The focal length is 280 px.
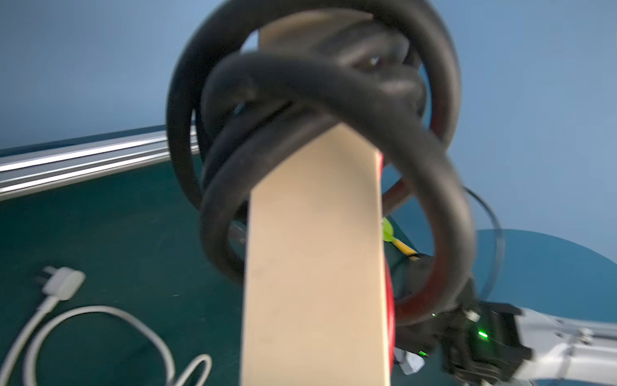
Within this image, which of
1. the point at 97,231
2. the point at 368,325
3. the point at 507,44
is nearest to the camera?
the point at 368,325

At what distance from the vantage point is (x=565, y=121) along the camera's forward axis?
53.7 centimetres

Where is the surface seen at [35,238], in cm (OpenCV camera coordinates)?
(-34.0, 5.5, 35.7)

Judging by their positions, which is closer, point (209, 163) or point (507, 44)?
point (209, 163)

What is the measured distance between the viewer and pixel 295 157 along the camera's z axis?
64 mm

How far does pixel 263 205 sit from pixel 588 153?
28.41 inches

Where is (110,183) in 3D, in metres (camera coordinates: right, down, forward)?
(-0.300, -0.010, 0.443)

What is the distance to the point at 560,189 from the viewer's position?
56.1 centimetres

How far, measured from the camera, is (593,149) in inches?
20.50

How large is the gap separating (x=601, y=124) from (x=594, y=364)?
455 mm

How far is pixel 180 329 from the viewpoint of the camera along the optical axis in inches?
14.70

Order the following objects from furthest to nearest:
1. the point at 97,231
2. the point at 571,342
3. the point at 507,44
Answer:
the point at 507,44, the point at 97,231, the point at 571,342

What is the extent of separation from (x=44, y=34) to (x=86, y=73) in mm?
54

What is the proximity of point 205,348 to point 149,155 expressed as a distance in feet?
0.887

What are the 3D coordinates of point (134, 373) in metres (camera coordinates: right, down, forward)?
(-0.213, 0.207, 0.324)

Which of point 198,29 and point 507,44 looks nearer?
point 198,29

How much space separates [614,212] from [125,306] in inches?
33.97

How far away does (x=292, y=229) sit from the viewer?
0.060 m

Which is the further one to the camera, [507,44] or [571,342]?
[507,44]

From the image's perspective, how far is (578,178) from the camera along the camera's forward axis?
0.541 meters

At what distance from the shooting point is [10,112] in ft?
1.072

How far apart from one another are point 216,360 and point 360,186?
1.338ft

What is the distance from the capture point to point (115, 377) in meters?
0.314
